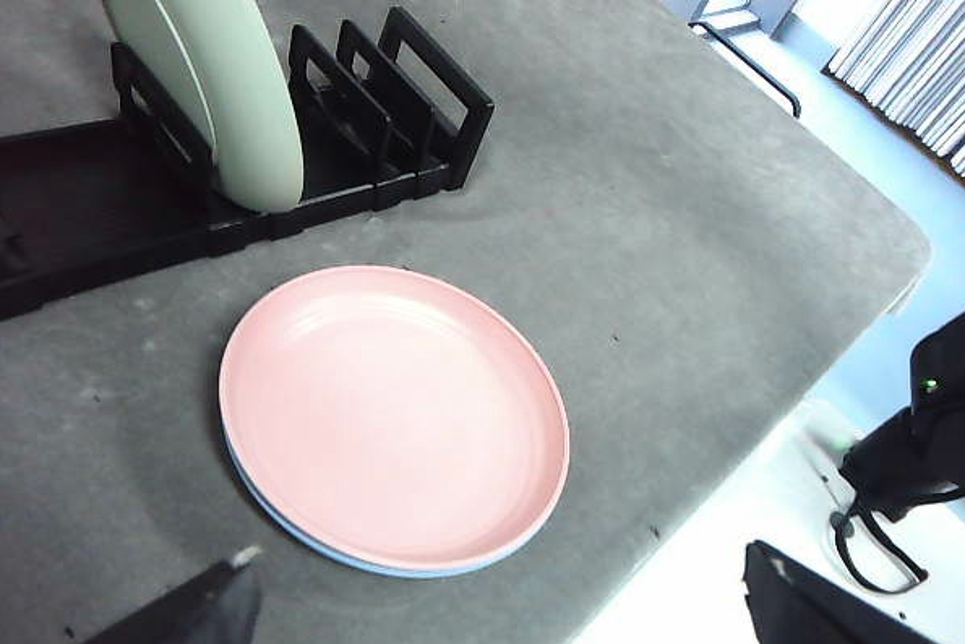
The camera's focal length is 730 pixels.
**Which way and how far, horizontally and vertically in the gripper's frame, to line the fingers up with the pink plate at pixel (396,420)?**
left by 65 mm; down by 100 mm

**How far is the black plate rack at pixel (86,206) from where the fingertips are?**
438 mm

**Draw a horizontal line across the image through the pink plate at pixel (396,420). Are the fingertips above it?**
no

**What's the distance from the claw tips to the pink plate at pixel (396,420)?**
323 mm

